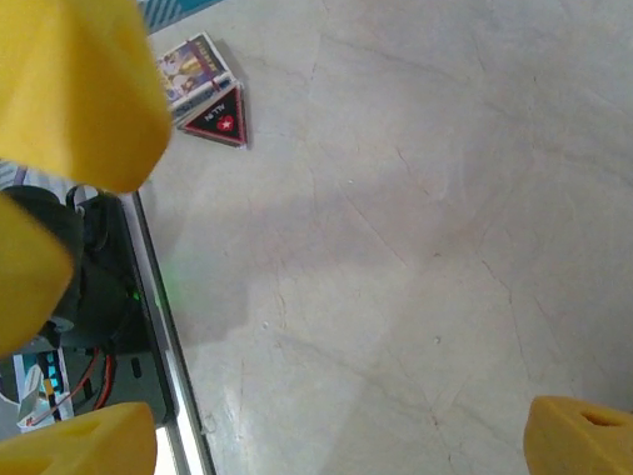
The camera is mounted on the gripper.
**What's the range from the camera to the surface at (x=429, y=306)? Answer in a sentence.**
I'd estimate 13.5 inches.

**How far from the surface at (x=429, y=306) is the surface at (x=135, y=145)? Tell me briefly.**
11.6 inches or so.

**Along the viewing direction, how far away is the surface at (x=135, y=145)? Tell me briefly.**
2.9 inches.

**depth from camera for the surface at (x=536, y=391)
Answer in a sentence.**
The camera is 12.2 inches from the surface at (x=536, y=391).

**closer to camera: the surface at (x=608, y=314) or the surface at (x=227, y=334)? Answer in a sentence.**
The nearer one is the surface at (x=608, y=314).

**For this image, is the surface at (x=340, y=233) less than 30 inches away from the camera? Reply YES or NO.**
YES.

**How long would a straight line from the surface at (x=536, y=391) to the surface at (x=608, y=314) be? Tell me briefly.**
approx 2.8 inches

